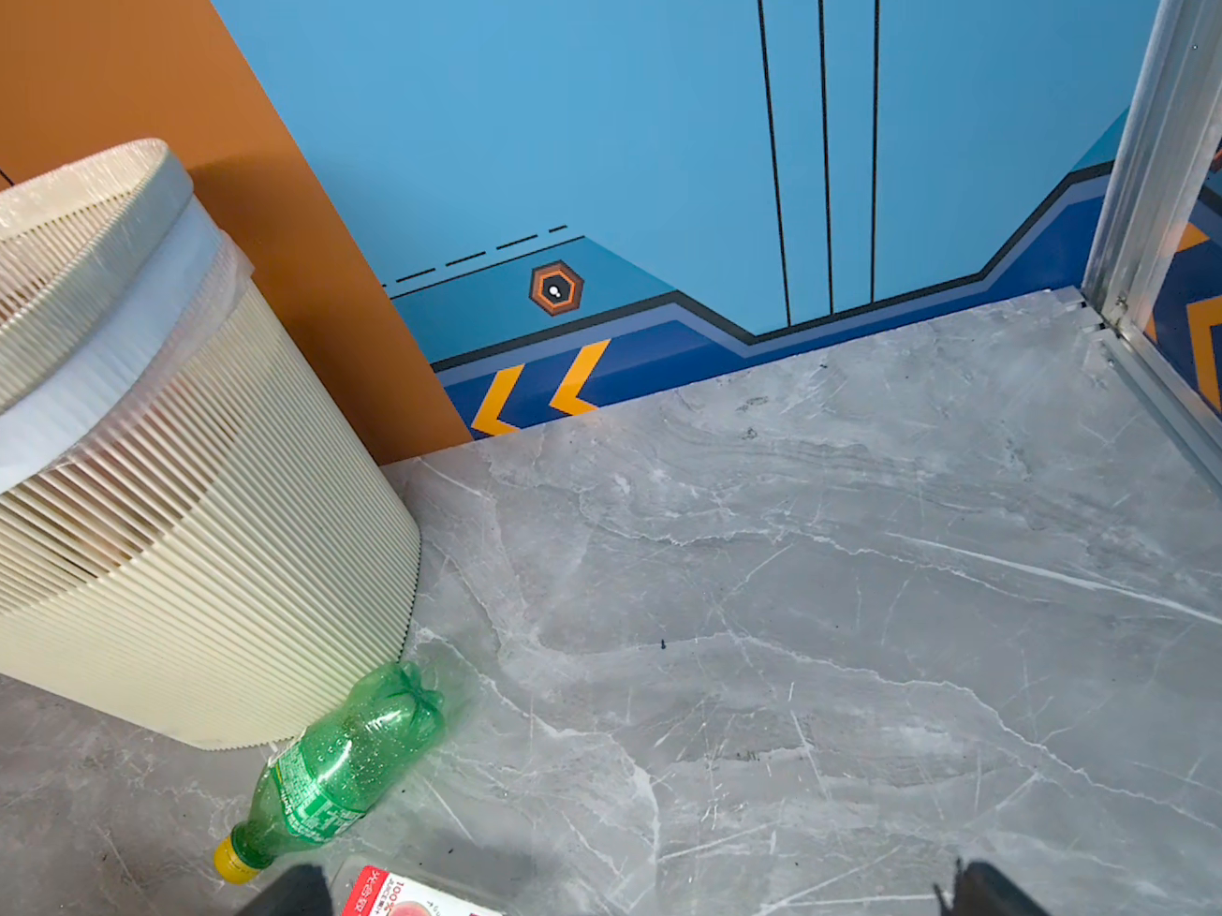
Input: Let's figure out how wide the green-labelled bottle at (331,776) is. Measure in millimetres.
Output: roughly 60 millimetres
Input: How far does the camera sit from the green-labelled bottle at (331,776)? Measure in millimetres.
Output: roughly 380 millimetres
